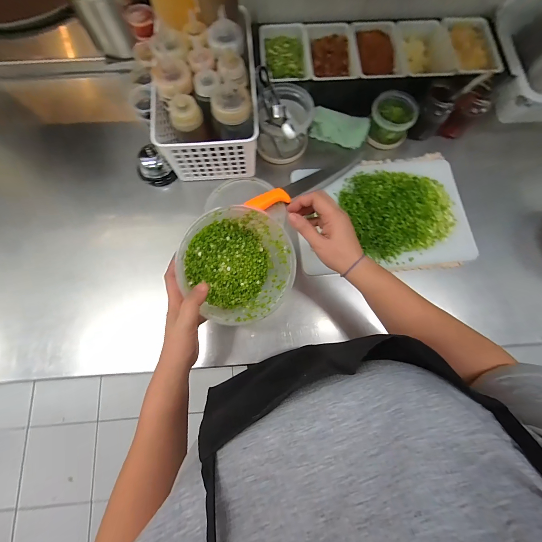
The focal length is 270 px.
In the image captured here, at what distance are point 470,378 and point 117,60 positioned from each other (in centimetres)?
86.6

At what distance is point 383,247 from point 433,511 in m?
0.39

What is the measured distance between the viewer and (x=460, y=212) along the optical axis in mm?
513

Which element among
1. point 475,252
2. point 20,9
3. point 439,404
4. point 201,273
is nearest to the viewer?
point 439,404

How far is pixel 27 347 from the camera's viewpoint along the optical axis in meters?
1.61

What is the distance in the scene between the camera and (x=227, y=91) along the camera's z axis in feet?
1.24

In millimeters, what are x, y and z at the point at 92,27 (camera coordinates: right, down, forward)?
(-362, -494, 540)

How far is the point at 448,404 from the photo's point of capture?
0.583 ft

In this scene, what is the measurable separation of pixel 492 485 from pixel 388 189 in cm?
43.7

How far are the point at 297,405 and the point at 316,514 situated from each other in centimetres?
6.2

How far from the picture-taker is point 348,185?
520 mm

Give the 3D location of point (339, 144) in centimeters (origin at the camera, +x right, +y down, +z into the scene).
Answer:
(14.3, -26.7, 56.1)

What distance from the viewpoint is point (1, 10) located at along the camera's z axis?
2.302 feet

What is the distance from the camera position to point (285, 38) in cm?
53.6

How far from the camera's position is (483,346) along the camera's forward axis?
0.30 meters

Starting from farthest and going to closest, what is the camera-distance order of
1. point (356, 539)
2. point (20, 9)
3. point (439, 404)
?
point (20, 9), point (439, 404), point (356, 539)

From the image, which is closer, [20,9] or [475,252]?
[475,252]

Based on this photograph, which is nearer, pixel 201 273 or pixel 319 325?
pixel 201 273

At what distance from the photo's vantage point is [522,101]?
525 mm

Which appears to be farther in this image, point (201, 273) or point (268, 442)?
point (201, 273)

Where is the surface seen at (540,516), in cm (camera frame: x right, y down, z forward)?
(13.2, 12.0, 13.0)

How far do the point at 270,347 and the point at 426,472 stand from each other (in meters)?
0.32

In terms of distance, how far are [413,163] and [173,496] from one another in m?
0.64
